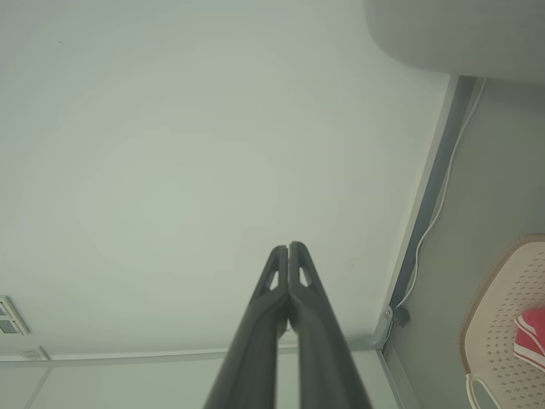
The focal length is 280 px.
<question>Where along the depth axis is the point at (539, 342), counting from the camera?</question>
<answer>The point at (539, 342) appears at a camera distance of 397mm.</answer>
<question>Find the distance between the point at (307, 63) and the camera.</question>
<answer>The picture puts the point at (307, 63) at a depth of 623mm.</answer>
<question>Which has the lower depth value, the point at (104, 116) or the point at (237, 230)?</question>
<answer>Comparing the point at (104, 116) with the point at (237, 230), the nearer to the camera is the point at (104, 116).</answer>
